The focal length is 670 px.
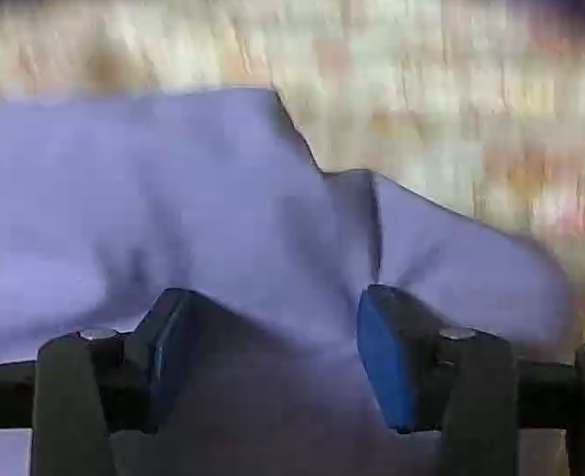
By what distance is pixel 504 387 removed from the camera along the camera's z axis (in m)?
0.081

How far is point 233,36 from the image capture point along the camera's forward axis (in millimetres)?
423

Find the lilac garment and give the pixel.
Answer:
(107, 211)

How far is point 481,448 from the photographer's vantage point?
0.068 m

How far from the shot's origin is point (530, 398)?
0.289ft

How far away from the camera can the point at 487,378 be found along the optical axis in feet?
0.275

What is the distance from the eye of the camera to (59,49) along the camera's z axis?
1.389ft
